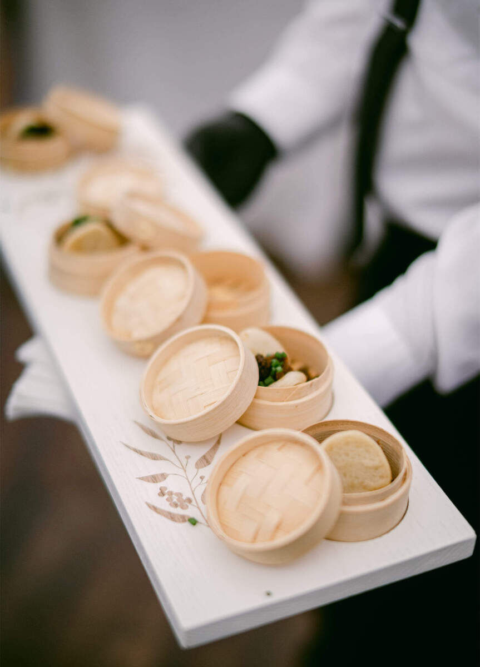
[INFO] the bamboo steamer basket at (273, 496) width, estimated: 83 millimeters
